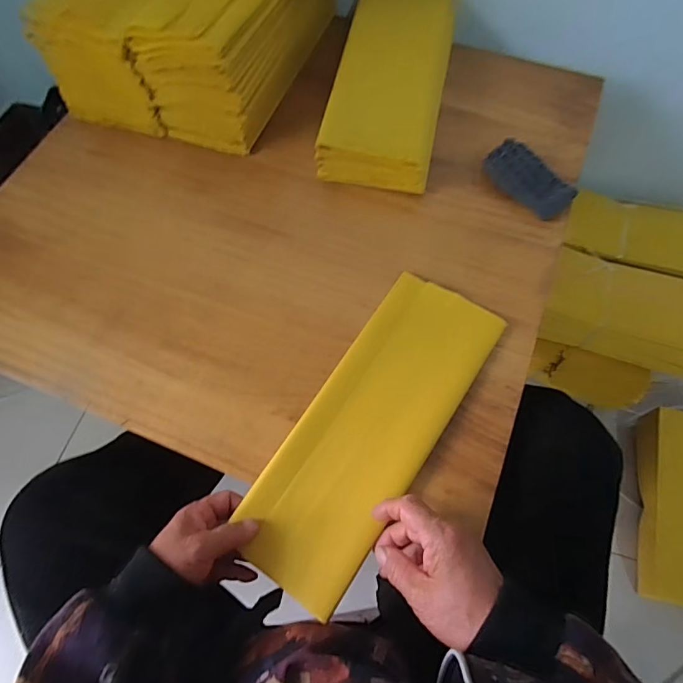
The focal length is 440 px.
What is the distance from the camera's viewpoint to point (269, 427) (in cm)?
43.2

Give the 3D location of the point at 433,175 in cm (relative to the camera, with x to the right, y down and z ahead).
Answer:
(11.5, -20.6, 55.1)

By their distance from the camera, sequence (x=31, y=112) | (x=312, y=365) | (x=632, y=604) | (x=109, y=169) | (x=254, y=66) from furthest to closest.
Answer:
(x=31, y=112)
(x=632, y=604)
(x=109, y=169)
(x=254, y=66)
(x=312, y=365)

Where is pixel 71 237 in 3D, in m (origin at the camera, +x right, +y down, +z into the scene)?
(-0.323, -0.125, 0.531)

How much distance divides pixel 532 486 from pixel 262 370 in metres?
0.30

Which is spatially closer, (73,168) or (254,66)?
(254,66)

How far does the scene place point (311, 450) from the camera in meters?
0.41

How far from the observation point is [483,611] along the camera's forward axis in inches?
11.33

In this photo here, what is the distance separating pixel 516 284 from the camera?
0.48 m

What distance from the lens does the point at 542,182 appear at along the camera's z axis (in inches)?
19.94

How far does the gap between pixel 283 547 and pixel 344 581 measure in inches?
2.31

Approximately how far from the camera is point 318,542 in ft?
1.24

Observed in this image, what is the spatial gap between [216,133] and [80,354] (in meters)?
0.31

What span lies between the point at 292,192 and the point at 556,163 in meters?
0.33

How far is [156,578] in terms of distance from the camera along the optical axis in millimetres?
325

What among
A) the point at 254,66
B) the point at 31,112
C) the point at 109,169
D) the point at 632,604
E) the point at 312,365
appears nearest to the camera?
the point at 312,365

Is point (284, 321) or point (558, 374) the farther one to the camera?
point (558, 374)

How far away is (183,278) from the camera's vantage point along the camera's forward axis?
19.92 inches

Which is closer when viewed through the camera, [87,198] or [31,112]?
[87,198]

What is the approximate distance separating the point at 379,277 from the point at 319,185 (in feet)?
0.49

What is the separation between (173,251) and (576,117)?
1.754ft

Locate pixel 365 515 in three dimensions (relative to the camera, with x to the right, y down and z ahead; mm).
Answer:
(21, 150, 380)

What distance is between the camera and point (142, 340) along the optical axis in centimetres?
47.3
